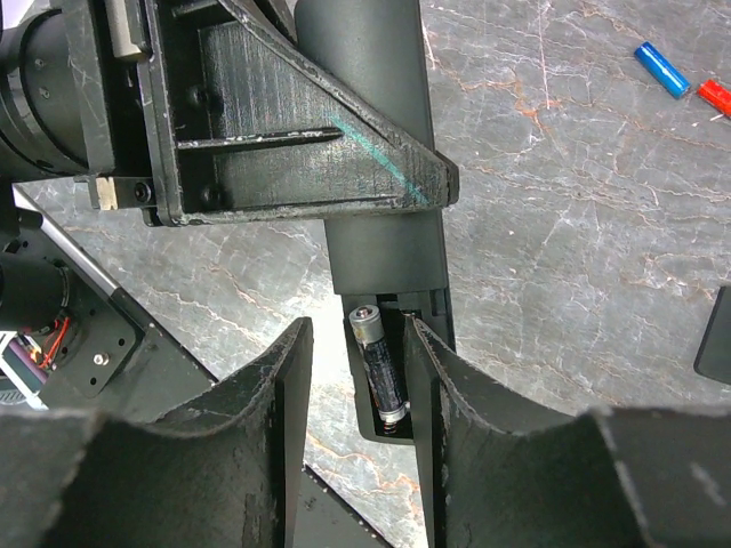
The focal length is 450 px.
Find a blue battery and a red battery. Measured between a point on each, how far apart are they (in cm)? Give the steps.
Blue battery: at (648, 56), depth ≈ 29.2 cm
Red battery: at (712, 90), depth ≈ 28.1 cm
Offset across the image ≈ 4.3 cm
Depth offset = 29.2 - 28.1 = 1.1 cm
Distance = sqrt(offset across the image^2 + depth offset^2) = sqrt(4.3^2 + 1.1^2) = 4.4 cm
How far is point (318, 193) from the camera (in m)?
0.136
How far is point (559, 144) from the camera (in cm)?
30.7
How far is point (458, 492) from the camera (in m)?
0.069
